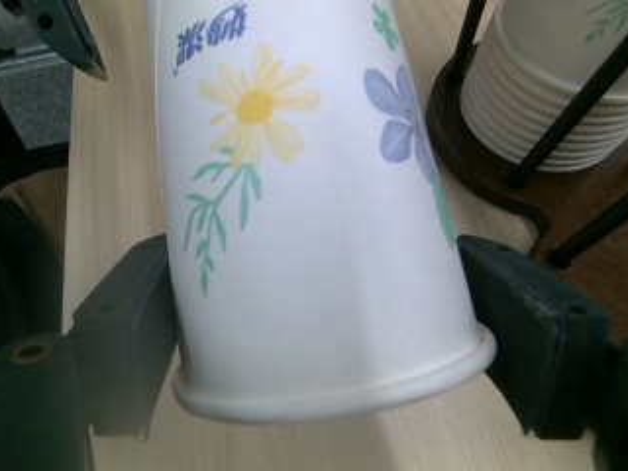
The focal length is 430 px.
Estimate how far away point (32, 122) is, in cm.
104.9
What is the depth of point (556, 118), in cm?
16.2
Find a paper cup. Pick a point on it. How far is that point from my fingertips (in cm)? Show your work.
Where the fingertips would meet: at (313, 260), depth ~ 11.2 cm
Paper cup: at (307, 197), depth ~ 5.6 cm
Forward = object depth - fingertip depth = 5.6 - 11.2 = -5.6 cm
Right of the fingertips ~ -0.5 cm
Down from the fingertips ~ -1.1 cm
Distance = sqrt(forward**2 + right**2 + down**2) = sqrt((-5.6)**2 + (-0.5)**2 + (-1.1)**2) = 5.7 cm
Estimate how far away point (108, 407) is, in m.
0.061
